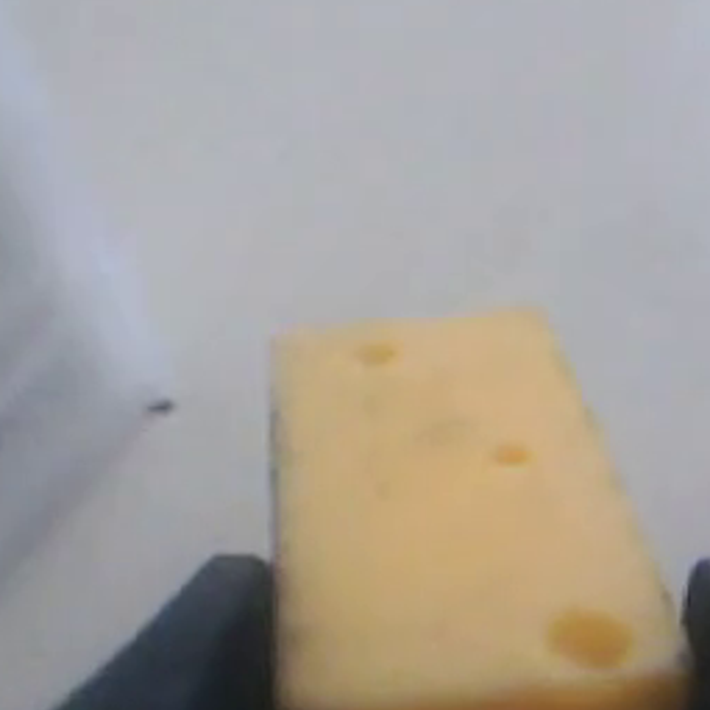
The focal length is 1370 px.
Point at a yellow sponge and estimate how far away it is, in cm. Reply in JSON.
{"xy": [469, 572], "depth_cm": 11.5}
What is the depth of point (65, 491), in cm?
50.0
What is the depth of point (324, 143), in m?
0.630
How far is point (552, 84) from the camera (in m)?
0.640
